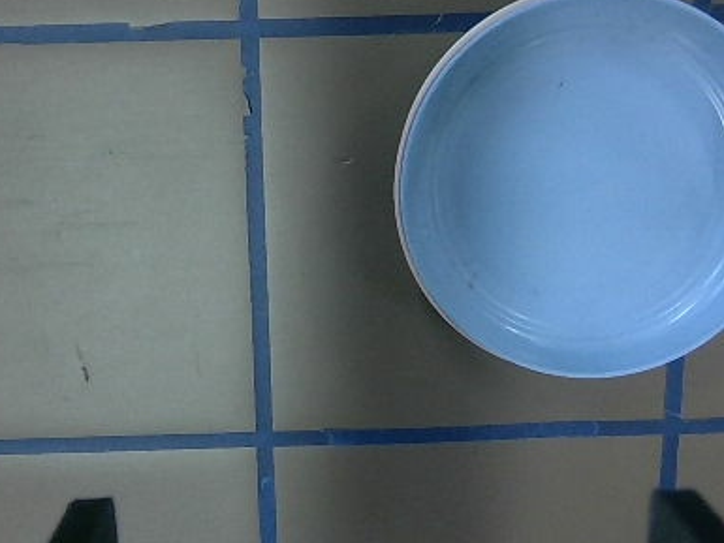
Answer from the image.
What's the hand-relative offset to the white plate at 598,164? right 14 cm, up 4 cm and forward 33 cm
